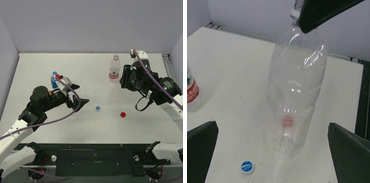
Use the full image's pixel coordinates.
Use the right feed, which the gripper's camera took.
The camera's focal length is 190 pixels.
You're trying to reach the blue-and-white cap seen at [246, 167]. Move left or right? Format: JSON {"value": "left"}
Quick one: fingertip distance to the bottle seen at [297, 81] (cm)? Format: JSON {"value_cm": 7.8}
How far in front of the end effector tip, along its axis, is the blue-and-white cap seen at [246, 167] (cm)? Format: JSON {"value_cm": 7.0}
